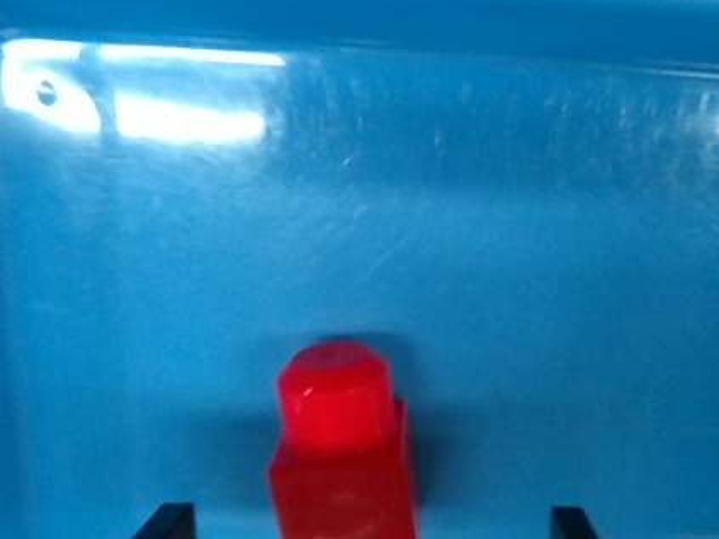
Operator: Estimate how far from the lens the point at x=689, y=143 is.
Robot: around 0.153 meters
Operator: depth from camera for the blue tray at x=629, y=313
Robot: around 0.164 meters
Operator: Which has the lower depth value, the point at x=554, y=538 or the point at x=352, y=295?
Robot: the point at x=554, y=538
